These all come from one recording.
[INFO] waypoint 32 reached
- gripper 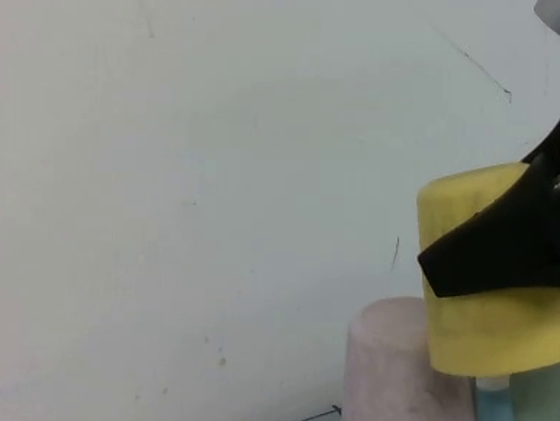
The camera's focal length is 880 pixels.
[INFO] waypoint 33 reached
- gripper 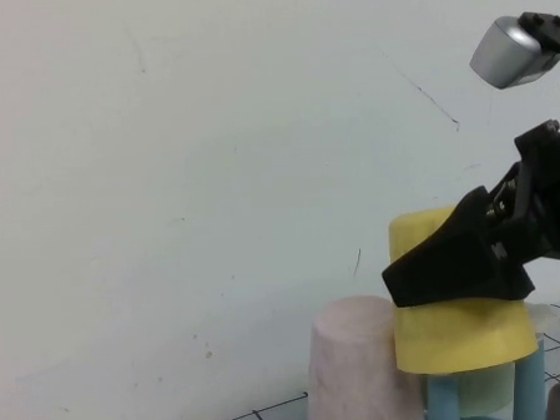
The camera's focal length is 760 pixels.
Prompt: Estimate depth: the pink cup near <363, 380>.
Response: 42.0 centimetres

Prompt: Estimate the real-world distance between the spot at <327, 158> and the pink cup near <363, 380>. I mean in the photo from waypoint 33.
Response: 22.2 centimetres

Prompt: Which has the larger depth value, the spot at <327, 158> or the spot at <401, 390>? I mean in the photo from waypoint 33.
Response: the spot at <327, 158>

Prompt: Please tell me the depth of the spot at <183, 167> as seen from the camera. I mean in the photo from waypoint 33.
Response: 54.0 centimetres

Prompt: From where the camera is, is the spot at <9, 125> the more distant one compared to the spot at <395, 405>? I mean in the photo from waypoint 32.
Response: yep

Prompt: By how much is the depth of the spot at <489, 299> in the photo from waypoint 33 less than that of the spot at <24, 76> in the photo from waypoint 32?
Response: 11.4 centimetres

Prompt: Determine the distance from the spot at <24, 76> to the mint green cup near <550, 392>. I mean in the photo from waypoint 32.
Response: 32.7 centimetres

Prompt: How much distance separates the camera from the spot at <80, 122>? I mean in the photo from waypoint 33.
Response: 50.1 centimetres

